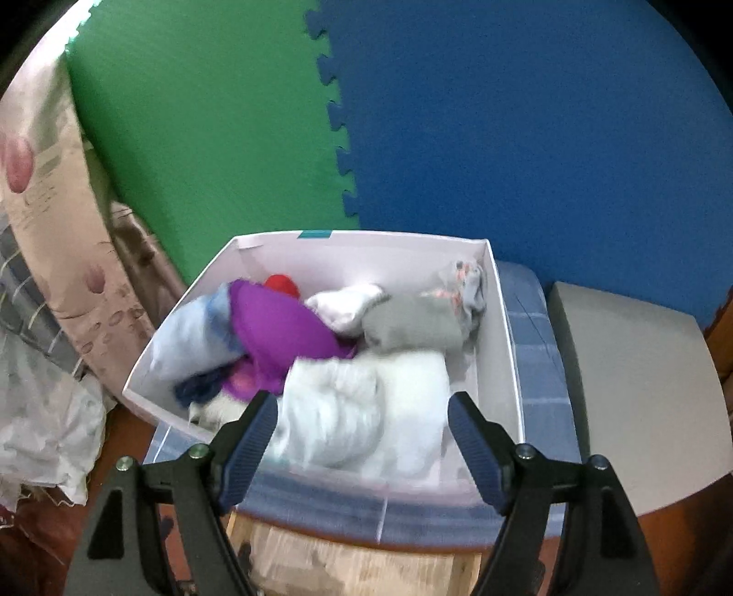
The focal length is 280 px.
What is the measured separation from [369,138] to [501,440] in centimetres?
40.2

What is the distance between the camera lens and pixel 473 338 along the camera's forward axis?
30.0 cm

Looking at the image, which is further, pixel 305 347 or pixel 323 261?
pixel 323 261

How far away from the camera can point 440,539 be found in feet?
0.562

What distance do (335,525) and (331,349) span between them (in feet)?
0.511

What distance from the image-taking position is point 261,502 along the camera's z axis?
8.00 inches

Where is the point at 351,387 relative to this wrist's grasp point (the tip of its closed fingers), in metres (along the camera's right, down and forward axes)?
(-0.009, 0.012, 0.060)

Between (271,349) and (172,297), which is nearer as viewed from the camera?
(271,349)

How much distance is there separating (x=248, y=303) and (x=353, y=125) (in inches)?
11.88

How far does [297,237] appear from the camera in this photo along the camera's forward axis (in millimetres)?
306

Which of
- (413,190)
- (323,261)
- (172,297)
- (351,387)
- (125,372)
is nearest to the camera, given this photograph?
(351,387)

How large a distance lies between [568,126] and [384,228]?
1.135 ft

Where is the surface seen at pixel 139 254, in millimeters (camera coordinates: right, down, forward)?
(-604, -167, 569)

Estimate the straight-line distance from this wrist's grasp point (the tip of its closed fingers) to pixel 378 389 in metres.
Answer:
0.078

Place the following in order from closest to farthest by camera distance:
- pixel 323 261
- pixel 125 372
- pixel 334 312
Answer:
pixel 334 312 → pixel 323 261 → pixel 125 372

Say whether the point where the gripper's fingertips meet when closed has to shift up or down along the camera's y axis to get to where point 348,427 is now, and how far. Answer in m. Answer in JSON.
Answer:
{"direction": "down", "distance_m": 0.036}

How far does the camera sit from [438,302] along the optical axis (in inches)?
9.51

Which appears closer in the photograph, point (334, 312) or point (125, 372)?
point (334, 312)

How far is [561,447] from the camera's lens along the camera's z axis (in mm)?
215

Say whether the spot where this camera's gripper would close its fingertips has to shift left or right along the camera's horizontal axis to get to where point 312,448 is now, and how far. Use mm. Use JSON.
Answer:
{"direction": "left", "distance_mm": 32}

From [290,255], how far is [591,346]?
461 mm

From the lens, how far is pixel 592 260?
37.0cm

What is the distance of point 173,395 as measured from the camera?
209 mm

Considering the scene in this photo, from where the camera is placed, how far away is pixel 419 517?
19.1 centimetres

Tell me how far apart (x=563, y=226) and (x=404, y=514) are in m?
0.455

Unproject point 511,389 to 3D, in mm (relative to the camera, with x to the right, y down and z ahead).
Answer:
(101, 50, 167)

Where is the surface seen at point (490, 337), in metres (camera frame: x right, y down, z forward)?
(0.117, 0.020, 0.237)
